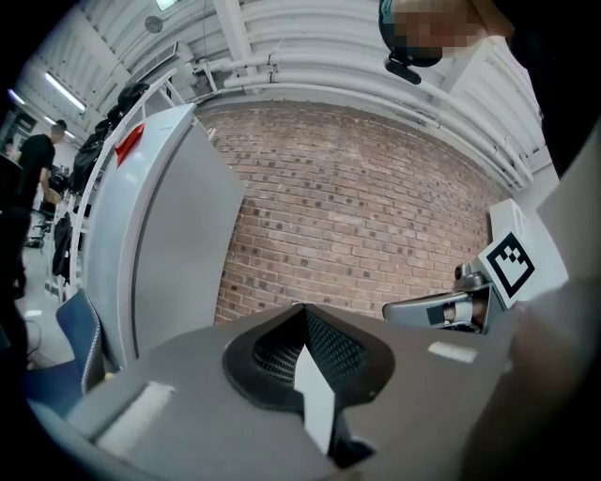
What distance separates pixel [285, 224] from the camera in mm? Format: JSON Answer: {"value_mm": 789}
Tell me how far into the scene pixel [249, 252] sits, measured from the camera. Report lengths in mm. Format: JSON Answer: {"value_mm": 773}
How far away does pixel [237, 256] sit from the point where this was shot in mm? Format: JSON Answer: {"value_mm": 771}
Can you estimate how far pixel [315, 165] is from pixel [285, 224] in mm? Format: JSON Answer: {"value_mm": 426}
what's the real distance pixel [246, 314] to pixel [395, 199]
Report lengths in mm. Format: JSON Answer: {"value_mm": 1133}
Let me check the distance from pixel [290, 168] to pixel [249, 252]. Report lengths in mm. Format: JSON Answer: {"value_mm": 572}
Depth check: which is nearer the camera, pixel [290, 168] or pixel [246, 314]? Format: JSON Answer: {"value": "pixel [246, 314]"}
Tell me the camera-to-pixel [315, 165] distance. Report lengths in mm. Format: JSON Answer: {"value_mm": 845}
